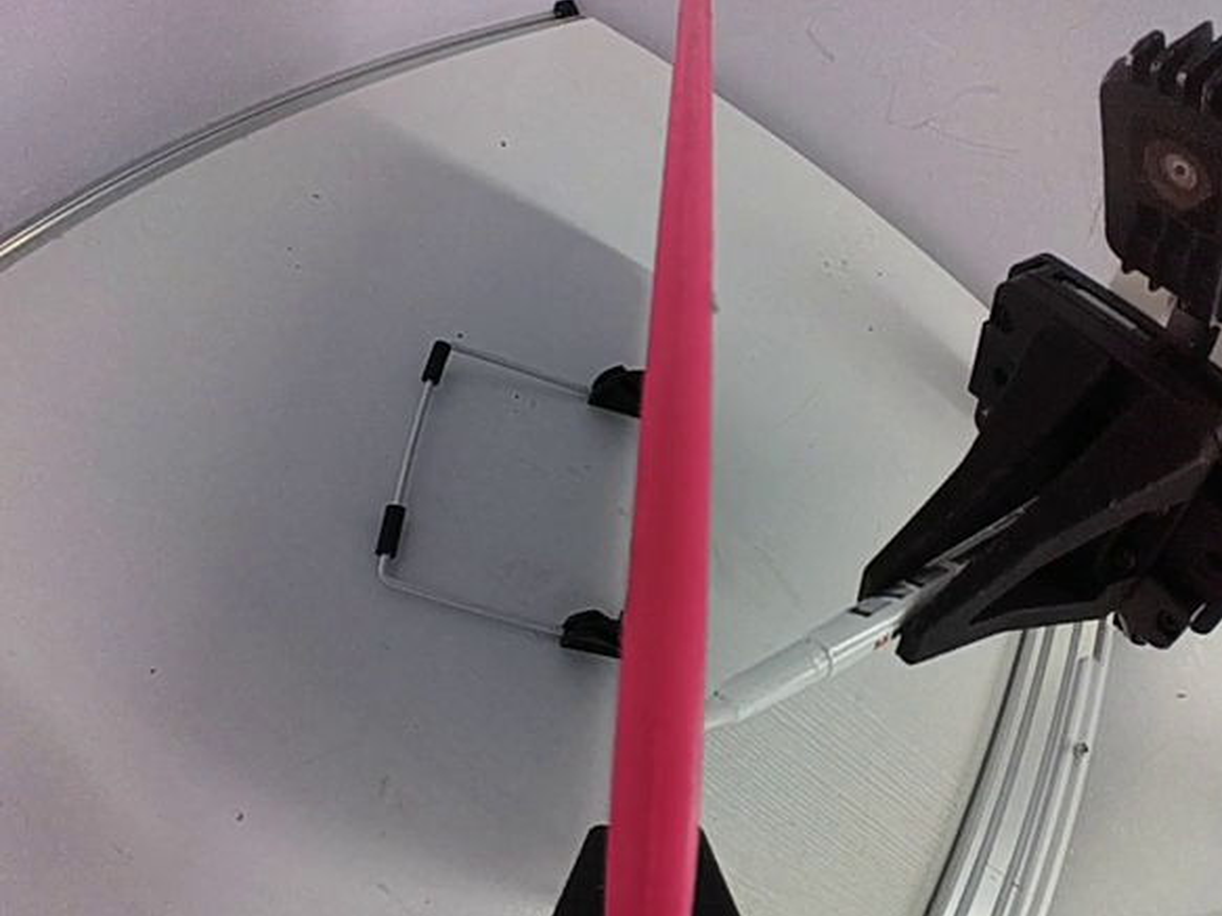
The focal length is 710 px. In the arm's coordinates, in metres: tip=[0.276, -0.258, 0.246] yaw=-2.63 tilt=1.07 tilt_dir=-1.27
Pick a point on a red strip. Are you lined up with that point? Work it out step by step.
Red strip: pixel (663, 675)
Going straight down, the gripper lands at: (460, 876)
Offset right in the picture ≈ -0.020 m (measured in the arm's xy plane; from this camera angle, the point appears right of the landing spot)
Offset up in the picture ≈ 0.008 m
Picture right, in the arm's axes = (cos(yaw), sin(yaw)) = (cos(-2.63), sin(-2.63)) = (-0.872, -0.490)
Picture up, in the arm's axes = (-sin(yaw), cos(yaw)) = (0.490, -0.872)
Move = offset right × picture right + offset up × picture up = -0.020 × (-0.872, -0.490) + 0.008 × (0.490, -0.872) = (0.021, 0.003) m
Goal = tip + move = (0.276, -0.258) + (0.021, 0.003) = (0.297, -0.255) m
Length of the move = √(0.021² + 0.003²) = 0.021 m
Lined up (within 0.02 m)? 0.021 ≥ 0.02, so no
